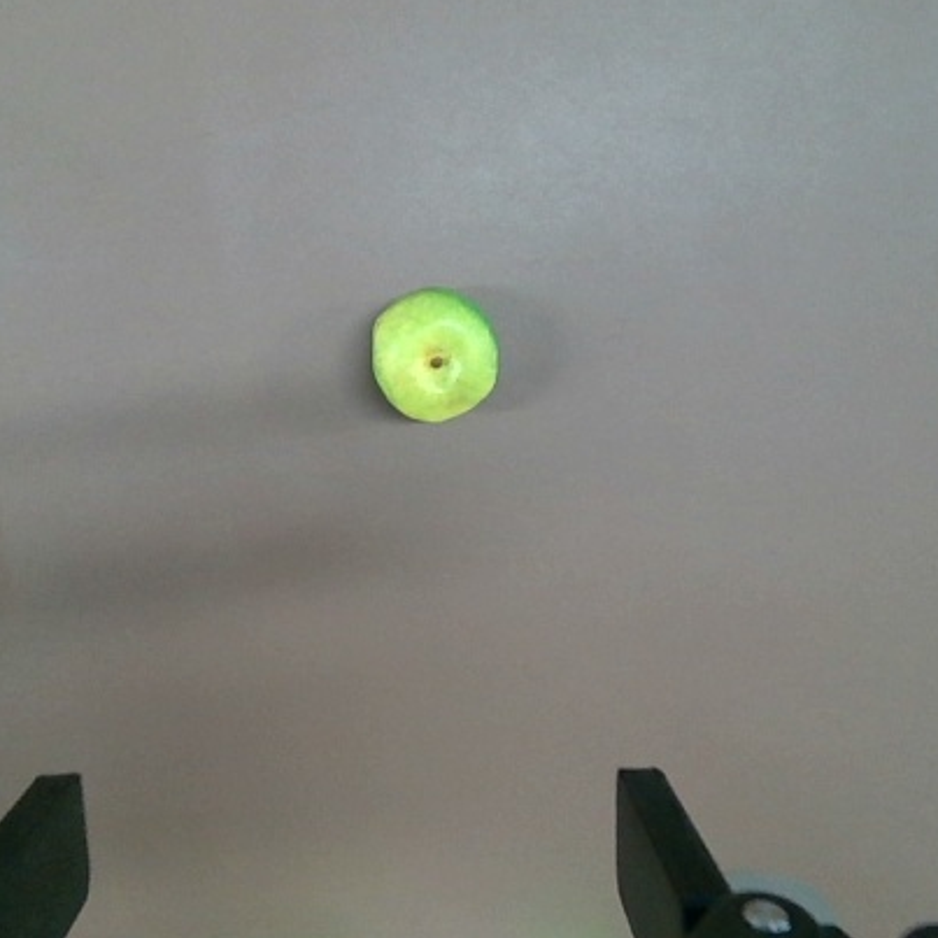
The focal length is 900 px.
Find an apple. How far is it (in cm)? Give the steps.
Position in the image: (434, 334)
Endpoints: (405, 296), (463, 412)
Size in pixels = √((463 − 405)² + (412 − 296)²) = 130 px
Physical size ≈ 7.6 cm
Depth = focal length × physical size / size in pixels = 900 × 7.6 / 130 = 52.6 cm
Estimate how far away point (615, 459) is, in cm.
59.7
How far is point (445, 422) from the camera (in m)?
0.595
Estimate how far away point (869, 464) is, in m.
0.594
